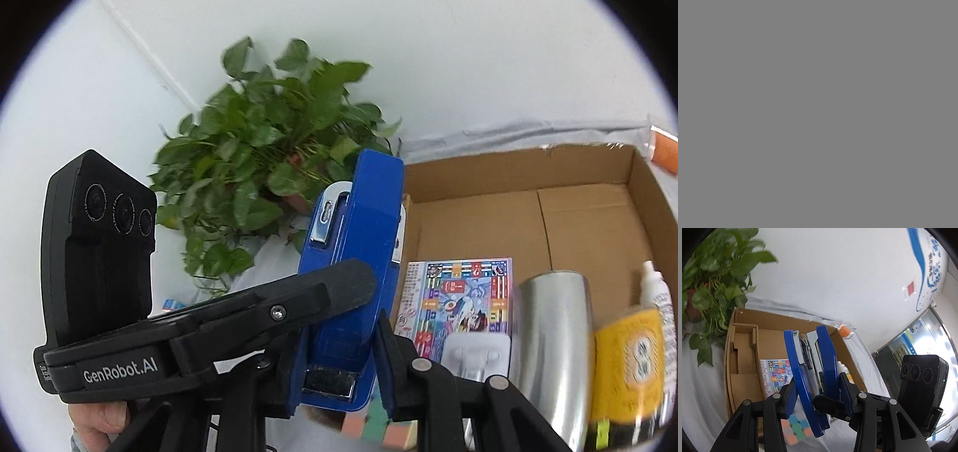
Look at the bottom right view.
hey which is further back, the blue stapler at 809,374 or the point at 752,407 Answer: blue stapler at 809,374
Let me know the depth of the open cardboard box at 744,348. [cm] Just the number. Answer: 23.2
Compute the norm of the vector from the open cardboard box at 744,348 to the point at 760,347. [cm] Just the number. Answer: 6.8
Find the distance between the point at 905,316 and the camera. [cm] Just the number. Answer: 128.9
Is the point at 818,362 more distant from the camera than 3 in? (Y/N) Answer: Y
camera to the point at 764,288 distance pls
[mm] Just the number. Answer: 348
